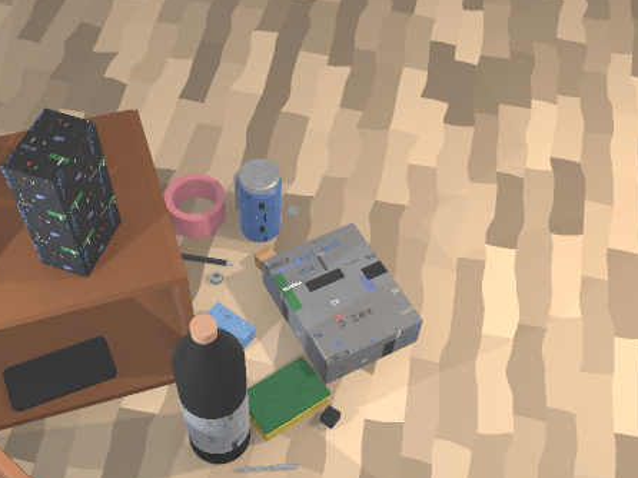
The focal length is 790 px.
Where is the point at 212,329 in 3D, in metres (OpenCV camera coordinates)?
(-0.119, 0.101, 0.873)

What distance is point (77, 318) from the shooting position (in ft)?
3.98

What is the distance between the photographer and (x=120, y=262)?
97.7 cm

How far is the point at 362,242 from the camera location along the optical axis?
1.26m

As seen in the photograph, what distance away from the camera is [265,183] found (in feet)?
4.04

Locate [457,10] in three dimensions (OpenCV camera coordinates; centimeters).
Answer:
(28.8, -47.6, 172.0)

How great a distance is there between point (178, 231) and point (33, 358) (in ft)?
1.04

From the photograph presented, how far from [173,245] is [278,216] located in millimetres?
331

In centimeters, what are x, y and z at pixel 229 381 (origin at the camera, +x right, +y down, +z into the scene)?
(-10.5, 16.6, 91.8)

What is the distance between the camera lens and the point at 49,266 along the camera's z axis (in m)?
0.97

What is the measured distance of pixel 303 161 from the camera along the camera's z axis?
4.755 ft

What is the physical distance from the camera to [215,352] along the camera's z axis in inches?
35.20

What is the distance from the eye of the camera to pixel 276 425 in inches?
43.44

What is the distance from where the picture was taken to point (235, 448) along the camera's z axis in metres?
1.07
